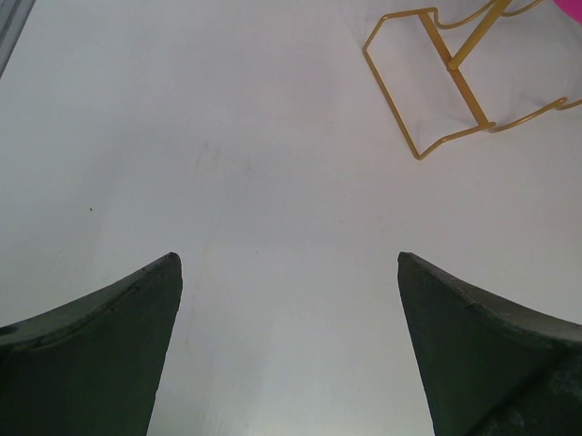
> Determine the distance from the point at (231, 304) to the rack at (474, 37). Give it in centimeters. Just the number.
33.9
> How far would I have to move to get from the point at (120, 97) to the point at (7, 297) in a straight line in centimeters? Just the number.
20.7
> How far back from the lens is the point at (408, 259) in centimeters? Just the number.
13.8
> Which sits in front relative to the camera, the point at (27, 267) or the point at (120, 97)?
point at (27, 267)
